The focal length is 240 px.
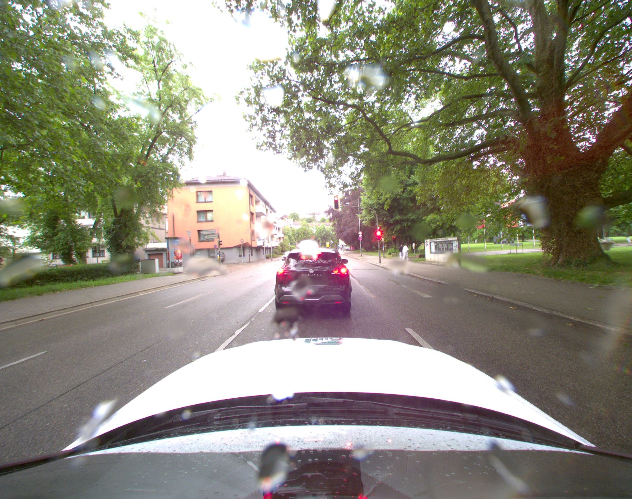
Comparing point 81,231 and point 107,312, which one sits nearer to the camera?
point 107,312

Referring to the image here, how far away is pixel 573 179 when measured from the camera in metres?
9.16

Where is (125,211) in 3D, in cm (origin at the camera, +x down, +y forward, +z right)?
(-260, 1679, -1386)

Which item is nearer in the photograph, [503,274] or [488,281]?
[488,281]

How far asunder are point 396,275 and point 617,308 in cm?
900

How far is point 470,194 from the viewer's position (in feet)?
59.2

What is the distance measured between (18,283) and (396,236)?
34132 millimetres

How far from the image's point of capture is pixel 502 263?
12778 mm

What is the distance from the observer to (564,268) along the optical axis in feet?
30.2

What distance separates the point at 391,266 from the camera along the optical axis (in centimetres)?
1823

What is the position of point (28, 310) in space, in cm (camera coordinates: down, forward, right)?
(183, 701, -866)

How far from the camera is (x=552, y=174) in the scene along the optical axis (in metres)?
8.57

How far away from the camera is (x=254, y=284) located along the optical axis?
11.2 m

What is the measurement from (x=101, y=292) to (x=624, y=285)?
1772 cm

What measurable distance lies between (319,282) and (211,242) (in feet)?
107

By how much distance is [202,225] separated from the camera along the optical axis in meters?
33.7

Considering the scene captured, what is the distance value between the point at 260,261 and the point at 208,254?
7774 millimetres

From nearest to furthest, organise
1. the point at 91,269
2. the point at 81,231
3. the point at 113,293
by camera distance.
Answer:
the point at 113,293
the point at 91,269
the point at 81,231

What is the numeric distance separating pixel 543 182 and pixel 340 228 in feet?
163

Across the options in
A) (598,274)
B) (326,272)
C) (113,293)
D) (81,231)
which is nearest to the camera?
(326,272)

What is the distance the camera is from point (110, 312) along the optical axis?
22.9 ft

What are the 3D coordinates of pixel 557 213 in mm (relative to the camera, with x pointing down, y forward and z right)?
(-1305, 9099, 9126)

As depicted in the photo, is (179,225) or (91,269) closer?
(91,269)
